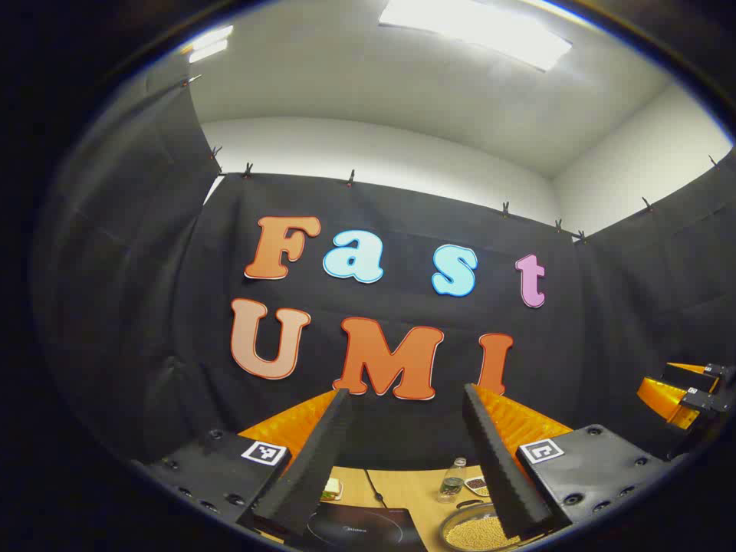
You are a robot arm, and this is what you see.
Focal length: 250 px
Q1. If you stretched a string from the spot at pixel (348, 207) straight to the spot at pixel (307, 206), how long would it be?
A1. 0.21 metres

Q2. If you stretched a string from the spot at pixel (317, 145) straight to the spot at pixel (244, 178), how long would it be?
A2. 1.66 metres

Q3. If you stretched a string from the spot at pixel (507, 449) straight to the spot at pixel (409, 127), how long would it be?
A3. 3.43 metres

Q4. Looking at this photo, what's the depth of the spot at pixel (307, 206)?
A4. 1.16 metres

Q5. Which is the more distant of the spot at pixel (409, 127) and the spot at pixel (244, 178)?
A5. The spot at pixel (409, 127)

